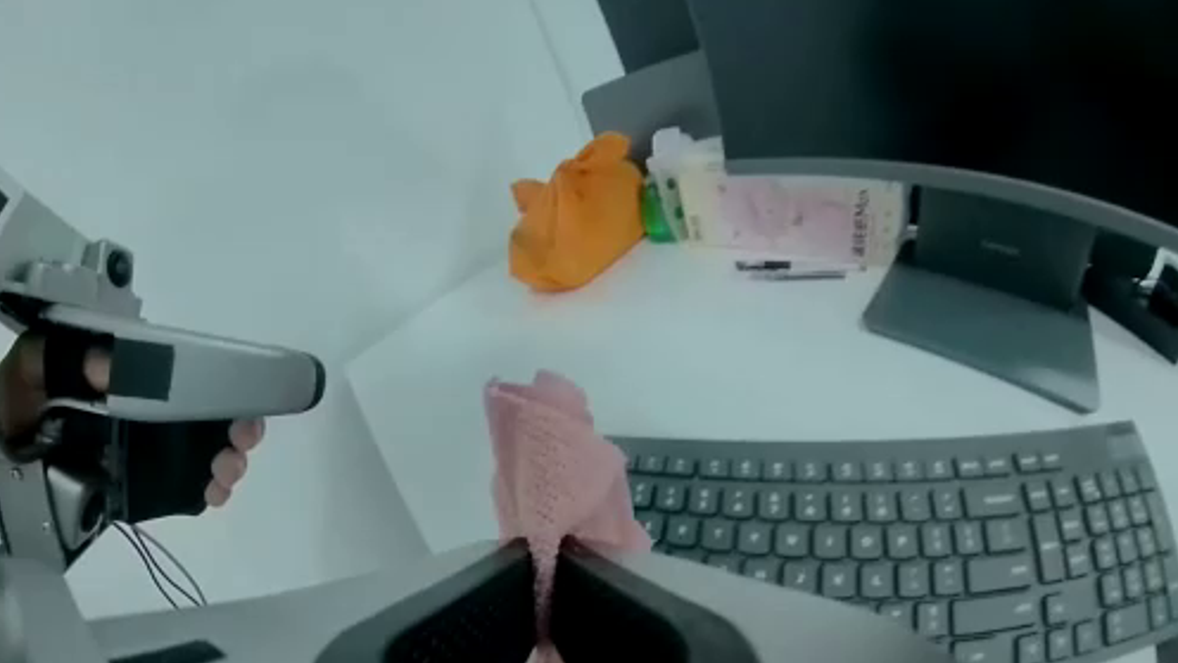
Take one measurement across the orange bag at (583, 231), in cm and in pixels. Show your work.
True size ≈ 15.7 cm
Opposite edges: (553, 176), (604, 269)
Size in the image = √((604 − 553)² + (269 − 176)²) = 106 px
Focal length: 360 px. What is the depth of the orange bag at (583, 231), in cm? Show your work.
Distance = focal length × true size / size in the image = 360 × 15.7 / 106 = 53.3 cm
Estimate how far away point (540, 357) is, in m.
0.409
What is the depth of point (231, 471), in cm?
12.2
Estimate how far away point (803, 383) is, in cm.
24.1
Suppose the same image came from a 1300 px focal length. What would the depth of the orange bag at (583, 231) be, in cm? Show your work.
Distance = focal length × true size / size in the image = 1300 × 15.7 / 106 = 192.5 cm
